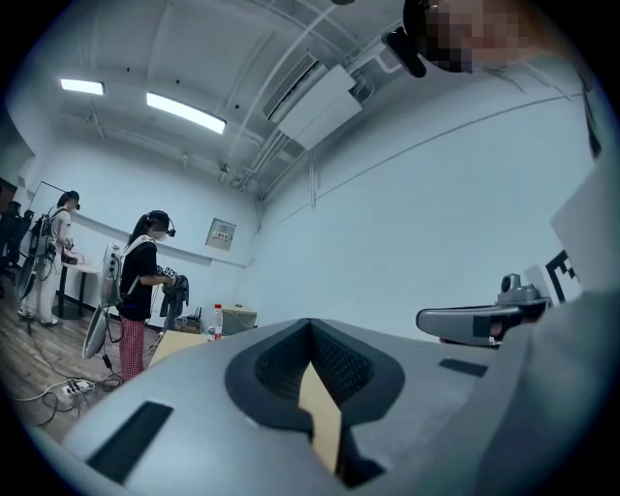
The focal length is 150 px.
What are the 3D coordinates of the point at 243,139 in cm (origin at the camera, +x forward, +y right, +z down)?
(203.0, -111.1, -182.0)

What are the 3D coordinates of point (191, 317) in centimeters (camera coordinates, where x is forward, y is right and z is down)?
(195.3, -200.1, 118.3)

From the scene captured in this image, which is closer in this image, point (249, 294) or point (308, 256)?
point (308, 256)

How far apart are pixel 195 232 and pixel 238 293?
1.42 m

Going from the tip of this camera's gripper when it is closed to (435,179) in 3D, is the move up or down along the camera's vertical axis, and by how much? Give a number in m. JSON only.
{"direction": "up", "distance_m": 0.489}

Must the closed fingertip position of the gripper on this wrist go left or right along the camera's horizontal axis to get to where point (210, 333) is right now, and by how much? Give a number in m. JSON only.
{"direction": "left", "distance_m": 0.481}

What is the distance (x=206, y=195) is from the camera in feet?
8.09

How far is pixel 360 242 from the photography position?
3.493 feet

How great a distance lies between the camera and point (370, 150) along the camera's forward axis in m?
1.23

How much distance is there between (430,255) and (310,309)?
3.355ft

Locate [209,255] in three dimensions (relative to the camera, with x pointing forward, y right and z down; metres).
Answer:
(2.422, -1.852, 0.143)

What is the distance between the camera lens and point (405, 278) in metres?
0.75

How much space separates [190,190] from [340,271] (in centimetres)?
304.1

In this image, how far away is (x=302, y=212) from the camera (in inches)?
72.55

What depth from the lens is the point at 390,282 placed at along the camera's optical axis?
807 millimetres

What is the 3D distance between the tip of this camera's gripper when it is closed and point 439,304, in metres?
0.83

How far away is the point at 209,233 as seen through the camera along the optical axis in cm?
246.2

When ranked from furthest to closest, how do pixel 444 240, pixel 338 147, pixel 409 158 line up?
pixel 338 147
pixel 409 158
pixel 444 240

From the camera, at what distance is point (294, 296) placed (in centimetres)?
149.9

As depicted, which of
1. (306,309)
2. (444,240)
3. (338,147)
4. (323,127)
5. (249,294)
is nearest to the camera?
(444,240)

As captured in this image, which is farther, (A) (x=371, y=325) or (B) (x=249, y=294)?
(B) (x=249, y=294)

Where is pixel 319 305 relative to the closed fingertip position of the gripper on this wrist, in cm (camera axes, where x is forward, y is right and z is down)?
(108.3, 7.4, 44.0)

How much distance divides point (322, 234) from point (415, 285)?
36.45 inches

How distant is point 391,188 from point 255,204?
2.89 meters

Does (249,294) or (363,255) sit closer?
(363,255)

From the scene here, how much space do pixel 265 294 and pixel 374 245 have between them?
1656mm

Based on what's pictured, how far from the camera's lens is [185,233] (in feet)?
7.11
